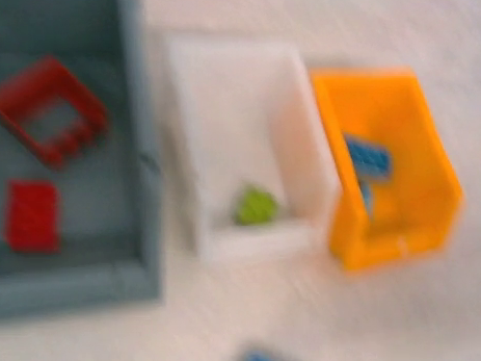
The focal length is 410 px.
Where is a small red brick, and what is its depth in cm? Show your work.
Location: (30, 214)
Edges: (32, 180), (32, 252)
Size in the image = 252 - 180 = 72 px
Actual size ≈ 5.5 cm
Depth = focal length · actual size / size in the image = 410 · 5.5 / 72 = 31.3 cm
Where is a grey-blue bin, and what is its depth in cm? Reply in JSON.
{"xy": [141, 140], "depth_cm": 25.1}
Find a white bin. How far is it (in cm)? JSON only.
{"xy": [230, 120], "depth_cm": 41.1}
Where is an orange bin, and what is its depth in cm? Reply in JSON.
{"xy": [396, 239], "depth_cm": 38.3}
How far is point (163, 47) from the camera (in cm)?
41.3
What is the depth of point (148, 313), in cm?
33.6
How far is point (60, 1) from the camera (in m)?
0.312
